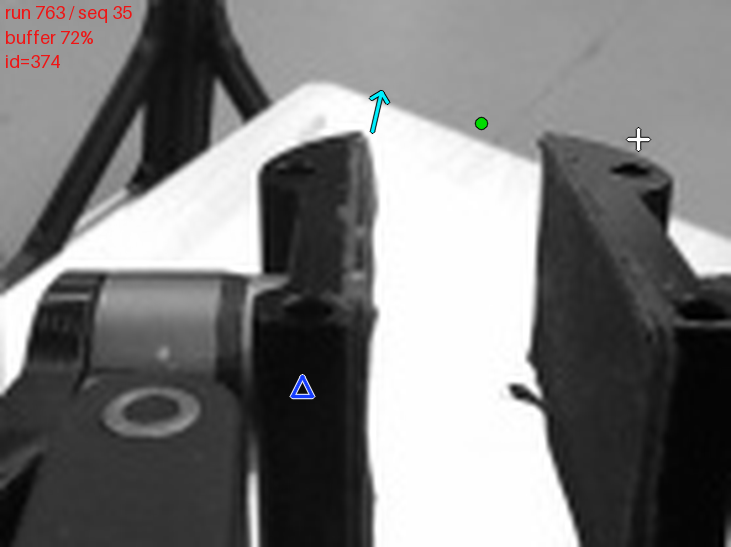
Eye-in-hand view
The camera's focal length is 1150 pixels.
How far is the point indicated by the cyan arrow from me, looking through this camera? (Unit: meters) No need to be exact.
~2.2 meters.

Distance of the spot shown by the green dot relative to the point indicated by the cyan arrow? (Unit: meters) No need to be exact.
~0.2 meters.

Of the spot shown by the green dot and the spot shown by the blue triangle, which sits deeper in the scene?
The spot shown by the green dot.

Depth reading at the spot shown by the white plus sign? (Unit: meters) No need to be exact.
~2.2 meters.

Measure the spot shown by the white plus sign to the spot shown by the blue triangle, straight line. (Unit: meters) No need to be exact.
~2.2 meters.

